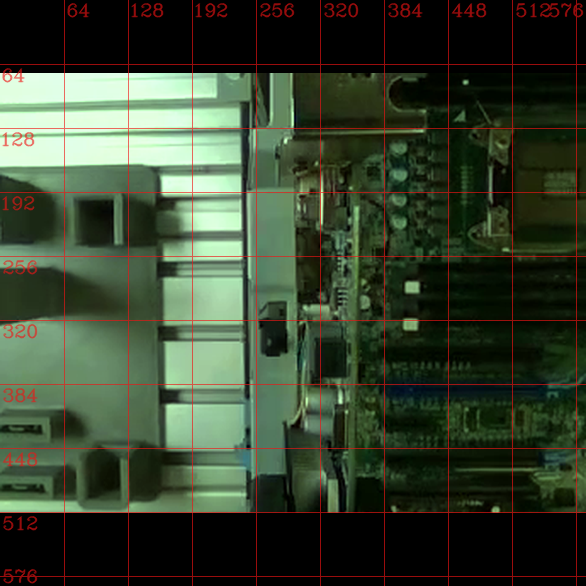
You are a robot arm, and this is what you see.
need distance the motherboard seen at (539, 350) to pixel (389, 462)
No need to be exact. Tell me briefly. It comes to 11 cm.
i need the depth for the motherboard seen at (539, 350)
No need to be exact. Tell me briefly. Close to 39 cm.
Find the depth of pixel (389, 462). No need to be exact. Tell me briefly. 39 cm or so.
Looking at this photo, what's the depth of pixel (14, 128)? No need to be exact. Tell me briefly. Roughly 41 cm.
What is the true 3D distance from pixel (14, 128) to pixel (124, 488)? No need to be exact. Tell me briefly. That's roughly 23 cm.
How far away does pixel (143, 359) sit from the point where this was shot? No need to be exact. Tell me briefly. The camera is 41 cm from pixel (143, 359).
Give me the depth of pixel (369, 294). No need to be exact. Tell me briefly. The depth is 39 cm.
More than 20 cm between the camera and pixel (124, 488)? Yes
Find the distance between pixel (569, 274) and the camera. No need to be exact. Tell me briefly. Approximately 38 cm.
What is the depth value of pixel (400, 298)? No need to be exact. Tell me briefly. About 39 cm.
